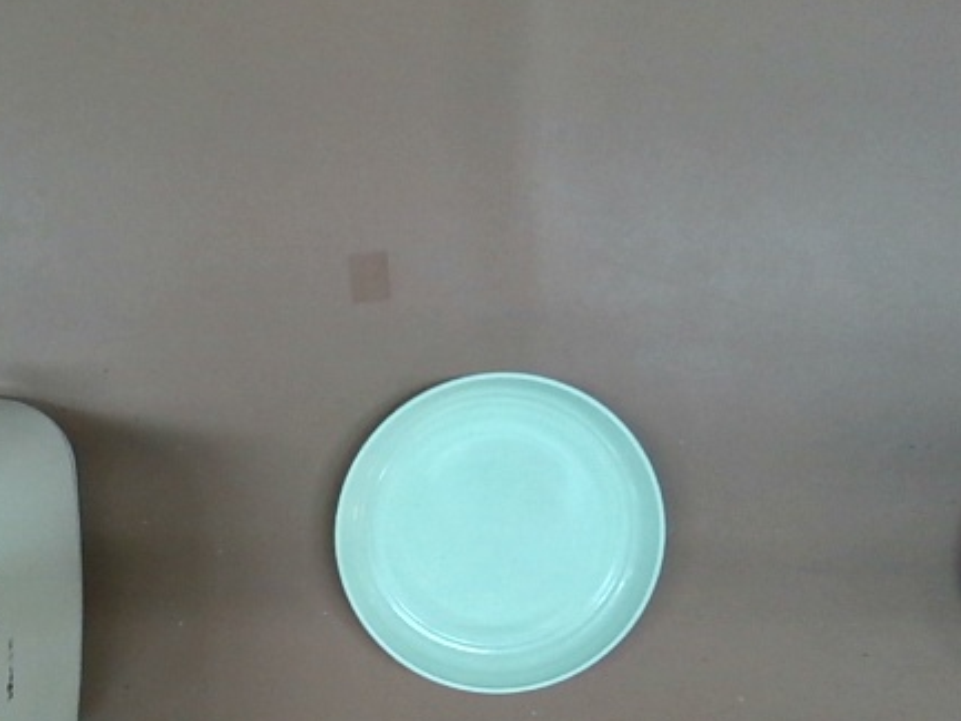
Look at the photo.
- width of the mint-green plate in scene: 20cm.
